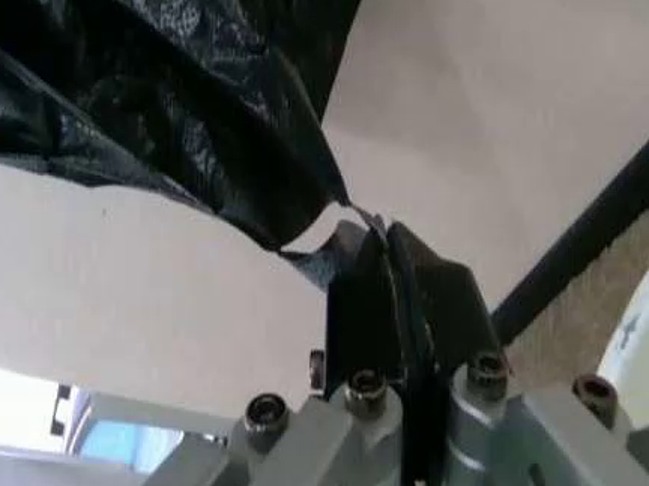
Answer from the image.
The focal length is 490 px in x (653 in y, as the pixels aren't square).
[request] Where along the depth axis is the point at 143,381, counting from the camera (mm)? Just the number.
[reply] 643
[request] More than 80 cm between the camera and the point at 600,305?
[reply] no
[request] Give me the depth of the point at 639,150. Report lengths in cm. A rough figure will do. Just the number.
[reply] 43
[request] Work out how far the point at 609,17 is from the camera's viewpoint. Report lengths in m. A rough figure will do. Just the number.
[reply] 0.35
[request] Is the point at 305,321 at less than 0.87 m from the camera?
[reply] yes
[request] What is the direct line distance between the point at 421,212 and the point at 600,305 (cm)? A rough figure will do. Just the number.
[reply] 22
